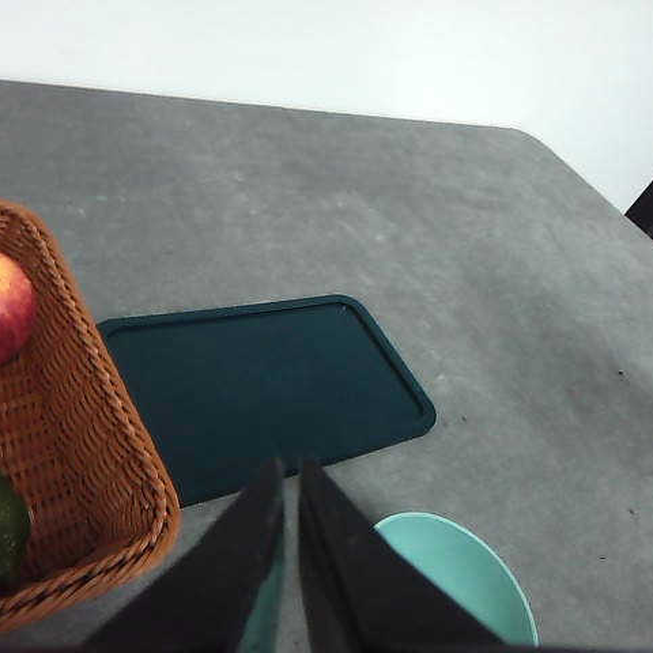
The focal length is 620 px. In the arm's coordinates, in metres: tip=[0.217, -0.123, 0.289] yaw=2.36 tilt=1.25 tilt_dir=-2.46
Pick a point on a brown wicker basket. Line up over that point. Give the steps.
Brown wicker basket: pixel (65, 431)
Where the gripper would land: below the picture
Offset right in the picture ~ -0.077 m
Offset up in the picture ~ 0.178 m
Picture right, in the arm's axes = (cos(yaw), sin(yaw)) = (cos(2.36), sin(2.36)) = (-0.710, 0.704)
Picture up, in the arm's axes = (-sin(yaw), cos(yaw)) = (-0.704, -0.710)
Move = offset right * picture right + offset up * picture up = -0.077 * (-0.710, 0.704) + 0.178 * (-0.704, -0.710) = (-0.071, -0.181) m
Target = tip + move = (0.217, -0.123) + (-0.071, -0.181) = (0.146, -0.304) m
Length of the move = sqrt((-0.071)**2 + (-0.181)**2) = 0.194 m
Lined up already (within 0.02 m)? 0.194 >= 0.02, so no
